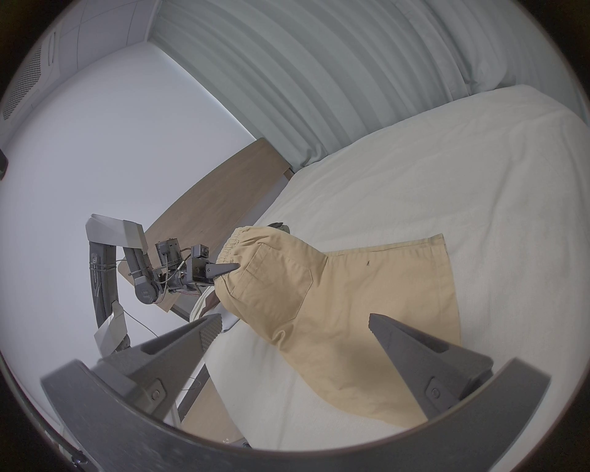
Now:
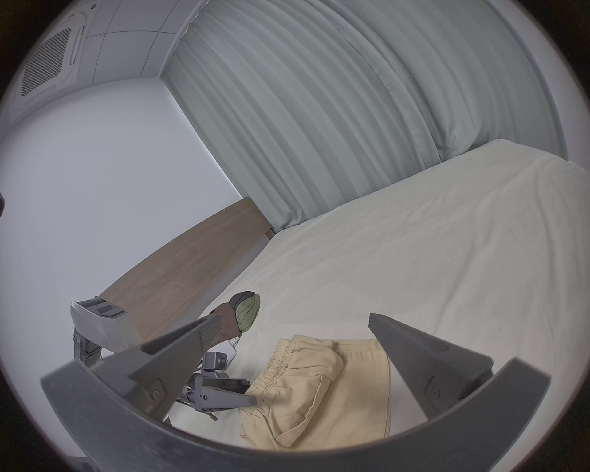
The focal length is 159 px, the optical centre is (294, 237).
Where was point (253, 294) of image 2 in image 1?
[281, 224]
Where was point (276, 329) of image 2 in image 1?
hidden
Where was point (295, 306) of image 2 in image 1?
[329, 225]
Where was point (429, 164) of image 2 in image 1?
[456, 96]
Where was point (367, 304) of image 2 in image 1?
[410, 210]
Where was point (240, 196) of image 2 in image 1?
[253, 138]
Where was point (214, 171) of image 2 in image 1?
[224, 115]
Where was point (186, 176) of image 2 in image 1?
[195, 125]
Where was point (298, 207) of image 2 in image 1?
[317, 142]
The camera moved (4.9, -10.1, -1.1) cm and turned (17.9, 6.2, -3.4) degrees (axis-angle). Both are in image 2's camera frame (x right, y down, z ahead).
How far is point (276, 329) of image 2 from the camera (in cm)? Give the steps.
In image 1: hidden, so can't triangulate
Estimated depth ≈ 43.3 cm
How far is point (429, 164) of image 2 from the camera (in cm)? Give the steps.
In image 1: (456, 96)
Lens distortion: too large to triangulate
Estimated depth ≈ 76.3 cm
